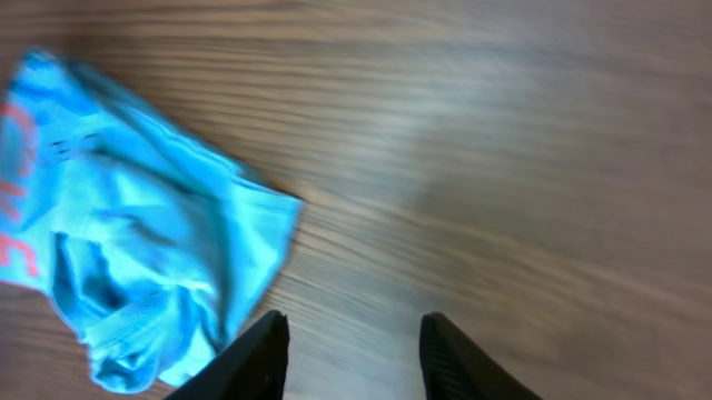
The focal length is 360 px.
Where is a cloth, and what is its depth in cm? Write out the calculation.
Position in the image: (147, 227)
Edge pixels: (57, 311), (175, 125)
Apparent size = √((175 − 57)² + (311 − 125)²) = 220 px
Physical size ≈ 16.1 cm
Depth = focal length × physical size / apparent size = 360 × 16.1 / 220 = 26.3 cm
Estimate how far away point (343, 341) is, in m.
0.271
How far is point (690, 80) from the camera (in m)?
0.201
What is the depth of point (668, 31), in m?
0.200
